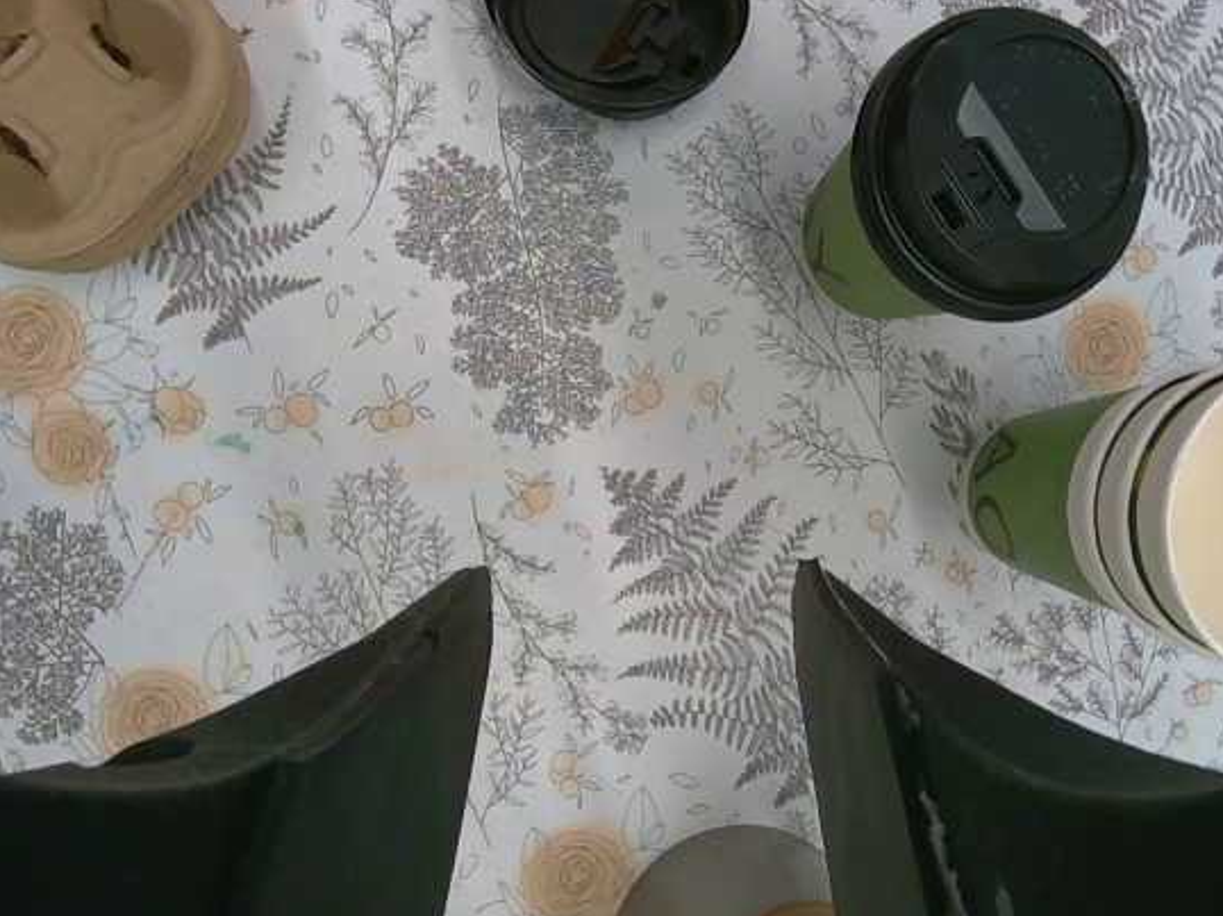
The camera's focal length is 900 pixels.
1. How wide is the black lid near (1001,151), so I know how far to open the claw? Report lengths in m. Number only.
0.086
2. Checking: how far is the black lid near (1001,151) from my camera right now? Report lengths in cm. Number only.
25.0
